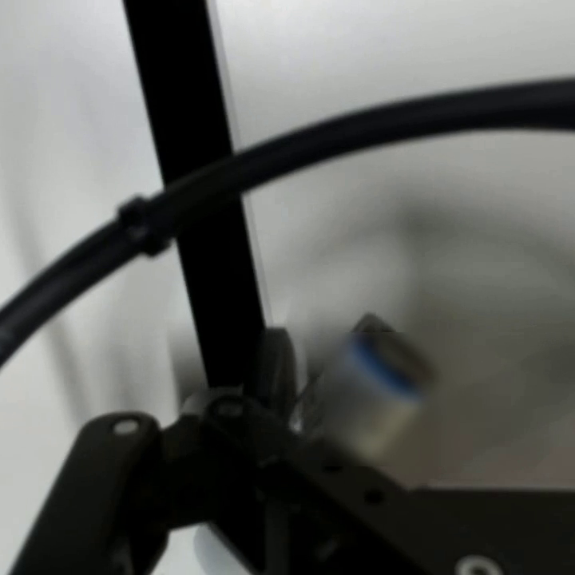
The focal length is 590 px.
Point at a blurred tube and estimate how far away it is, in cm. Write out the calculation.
Pixel: (372, 391)
Endpoints: (325, 363), (408, 427)
Size in pixels = √((408 - 325)² + (427 - 363)²) = 105 px
Physical size ≈ 3.1 cm
Depth = focal length · physical size / size in pixels = 590 · 3.1 / 105 = 17.4 cm
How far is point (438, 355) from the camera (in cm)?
16.5
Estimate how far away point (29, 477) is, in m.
0.17
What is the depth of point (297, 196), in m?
0.15
